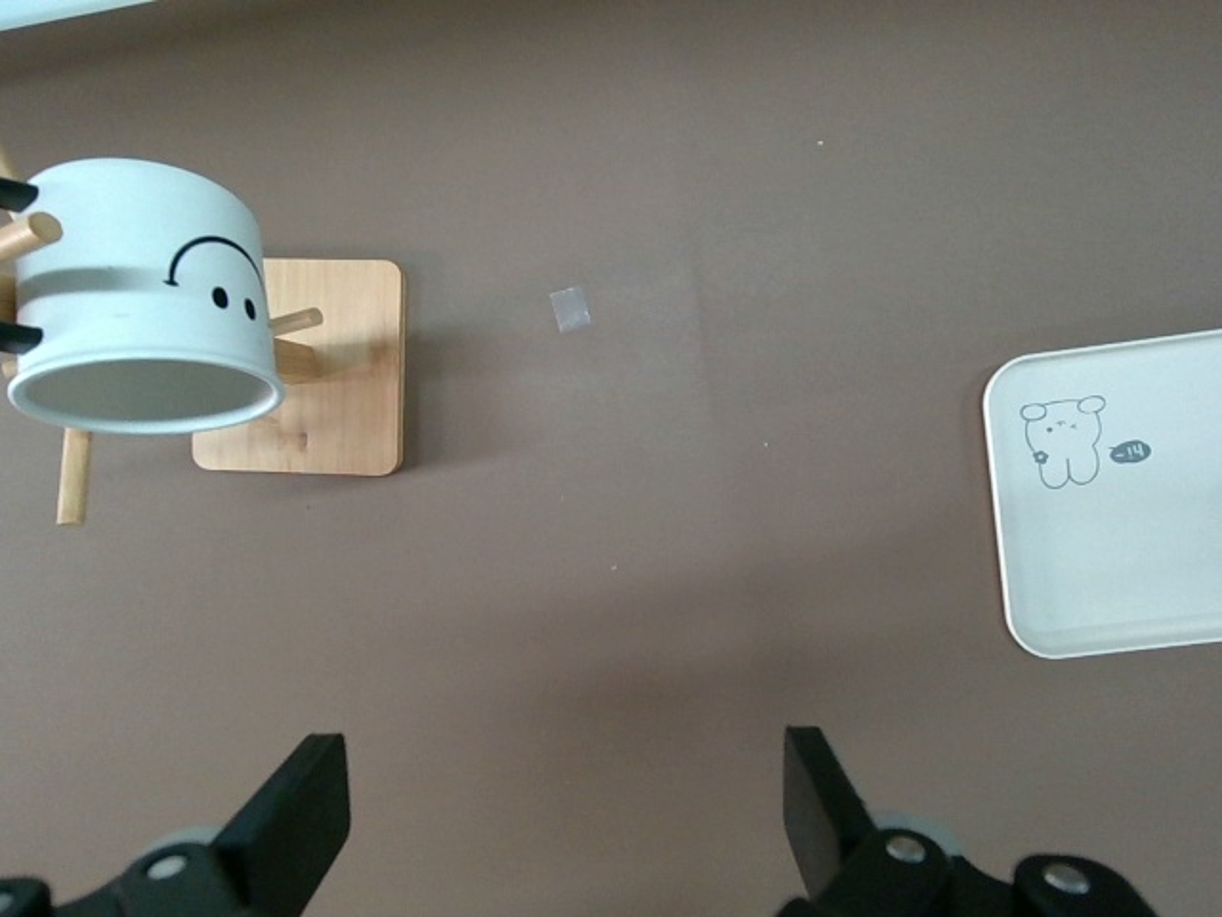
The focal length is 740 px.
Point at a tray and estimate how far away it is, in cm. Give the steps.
Location: (1104, 434)
Edge pixels: (1099, 346), (1131, 648)
Span in pixels = √((1131 - 1099)² + (648 - 346)²) = 304 px
Real span ≈ 21.9 cm
Distance from the camera = focal length · real span / span in pixels = 740 · 21.9 / 304 = 53.3 cm
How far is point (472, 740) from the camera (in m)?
0.564
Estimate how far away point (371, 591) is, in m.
0.564
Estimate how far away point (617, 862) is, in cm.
56.1
